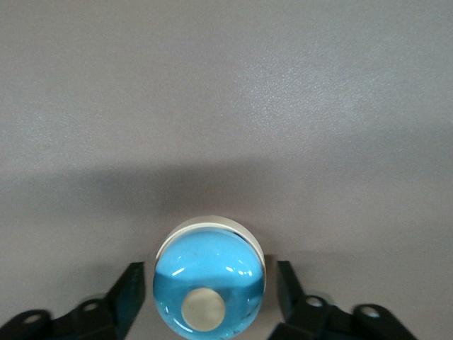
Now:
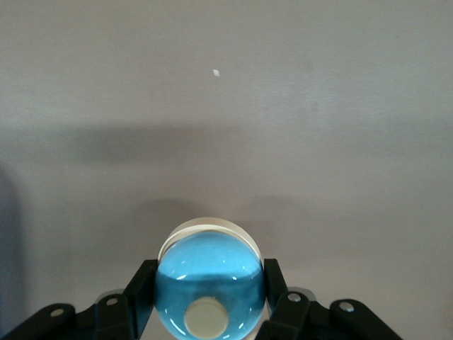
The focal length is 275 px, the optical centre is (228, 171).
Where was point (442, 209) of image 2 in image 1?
out of view
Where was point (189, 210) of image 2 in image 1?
[43, 32]
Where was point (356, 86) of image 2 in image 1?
out of view
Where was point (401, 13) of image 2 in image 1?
out of view
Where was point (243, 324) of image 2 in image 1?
moved
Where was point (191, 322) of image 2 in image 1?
moved
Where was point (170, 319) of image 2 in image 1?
moved
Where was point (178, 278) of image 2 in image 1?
moved
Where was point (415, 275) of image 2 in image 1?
[412, 104]
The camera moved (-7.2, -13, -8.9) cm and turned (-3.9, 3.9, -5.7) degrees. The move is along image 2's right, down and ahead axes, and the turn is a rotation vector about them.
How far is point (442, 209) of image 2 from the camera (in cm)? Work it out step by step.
Match in image 1: out of view, so can't triangulate
Depth by eye ≈ 23.1 cm
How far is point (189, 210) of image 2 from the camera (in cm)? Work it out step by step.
Match in image 1: (43, 32)
Lens distortion: small
With the camera's turn undone = (43, 32) rotated by (3.9, -3.9, 5.7) degrees = (23, -21)
Disparity in y = -21 - 210 = -231 px
Pixels from centre = -21 - 171 = -192 px
Depth = (focal length × move down - pixels from centre × move ahead) / disparity = (275 × (-13) - (-192) × (-8.9)) / (-231) = (-3575 - 1708.8) / (-231) = -5283.8 / (-231) = 22.9 cm
